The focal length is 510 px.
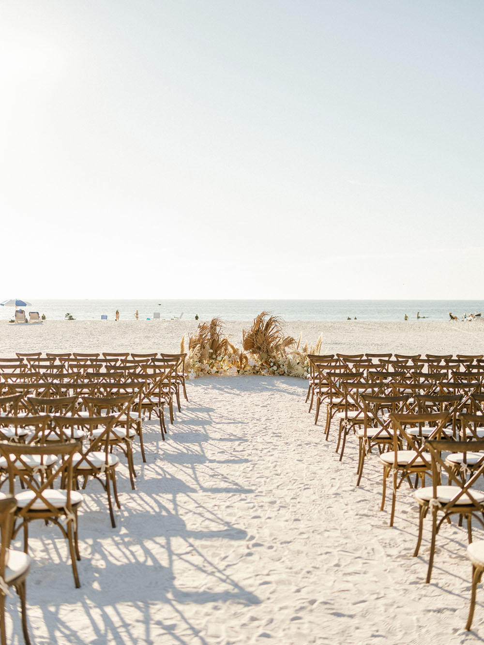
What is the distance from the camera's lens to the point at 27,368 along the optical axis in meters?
9.61

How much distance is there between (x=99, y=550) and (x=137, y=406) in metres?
3.36

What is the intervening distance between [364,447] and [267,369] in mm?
9030

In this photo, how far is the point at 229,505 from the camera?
489 cm

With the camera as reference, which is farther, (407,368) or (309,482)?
(407,368)

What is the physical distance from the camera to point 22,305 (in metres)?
49.0

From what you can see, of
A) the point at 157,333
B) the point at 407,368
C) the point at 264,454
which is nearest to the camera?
the point at 264,454

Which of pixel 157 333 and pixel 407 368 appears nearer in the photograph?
pixel 407 368

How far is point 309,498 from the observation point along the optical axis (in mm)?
5109

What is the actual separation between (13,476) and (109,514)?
5.52ft

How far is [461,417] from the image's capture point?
4316mm

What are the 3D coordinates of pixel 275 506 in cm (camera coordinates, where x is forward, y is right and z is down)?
(486, 32, 175)

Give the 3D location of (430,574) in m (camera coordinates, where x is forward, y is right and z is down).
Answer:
(3.51, 1.30, 1.73)

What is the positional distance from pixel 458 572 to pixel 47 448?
9.83ft

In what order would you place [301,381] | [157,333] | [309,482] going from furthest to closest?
[157,333] → [301,381] → [309,482]

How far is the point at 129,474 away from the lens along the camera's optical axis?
5.39 meters

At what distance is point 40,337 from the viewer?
26422mm

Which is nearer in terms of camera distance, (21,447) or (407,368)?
(21,447)

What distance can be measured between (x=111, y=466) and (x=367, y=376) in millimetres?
5123

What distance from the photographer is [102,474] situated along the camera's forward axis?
223 inches

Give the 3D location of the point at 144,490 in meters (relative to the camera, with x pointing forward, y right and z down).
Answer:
(5.35, -1.02, 1.77)

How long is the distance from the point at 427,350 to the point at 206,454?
16681 millimetres

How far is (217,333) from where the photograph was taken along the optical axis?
14.5 m
